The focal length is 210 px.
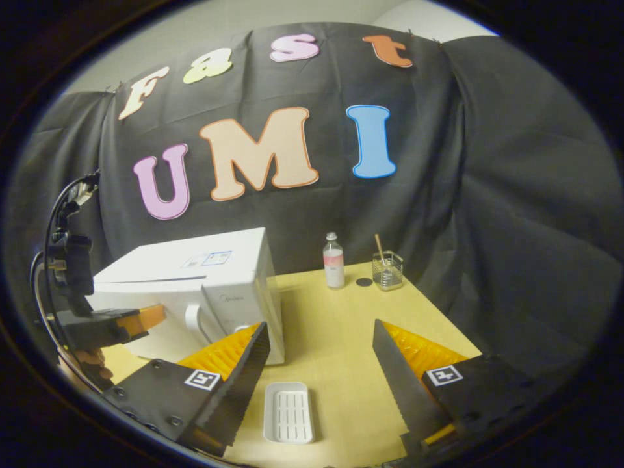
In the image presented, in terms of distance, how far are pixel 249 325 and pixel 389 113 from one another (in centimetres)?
77.8

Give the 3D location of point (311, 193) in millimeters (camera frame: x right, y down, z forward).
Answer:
(-4, -148, 660)

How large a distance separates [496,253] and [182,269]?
0.96 metres

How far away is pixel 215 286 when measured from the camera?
26.2 cm

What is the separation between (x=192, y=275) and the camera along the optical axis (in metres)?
0.29

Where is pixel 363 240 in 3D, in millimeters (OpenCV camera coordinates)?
(184, 24, 727)

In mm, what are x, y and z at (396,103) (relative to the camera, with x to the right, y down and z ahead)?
(293, -528, 552)

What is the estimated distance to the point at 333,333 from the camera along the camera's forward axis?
0.43 meters

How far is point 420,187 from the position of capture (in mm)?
663

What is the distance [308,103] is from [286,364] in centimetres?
80.7

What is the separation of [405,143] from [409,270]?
56.4cm

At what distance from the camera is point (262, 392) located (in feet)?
0.89

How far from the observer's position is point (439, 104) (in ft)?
1.78

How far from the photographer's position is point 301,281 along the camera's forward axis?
27.22 inches

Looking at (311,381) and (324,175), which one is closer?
(311,381)

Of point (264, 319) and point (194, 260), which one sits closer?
point (264, 319)

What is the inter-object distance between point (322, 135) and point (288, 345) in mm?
668

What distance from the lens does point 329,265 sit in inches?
23.90

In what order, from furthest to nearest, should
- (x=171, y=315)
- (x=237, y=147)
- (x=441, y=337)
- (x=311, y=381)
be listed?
(x=237, y=147) > (x=441, y=337) > (x=311, y=381) > (x=171, y=315)

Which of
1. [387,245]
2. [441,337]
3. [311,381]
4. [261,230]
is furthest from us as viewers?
[387,245]

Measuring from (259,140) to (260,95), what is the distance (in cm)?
19.3

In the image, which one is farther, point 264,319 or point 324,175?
point 324,175

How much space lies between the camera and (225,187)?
63.0 cm
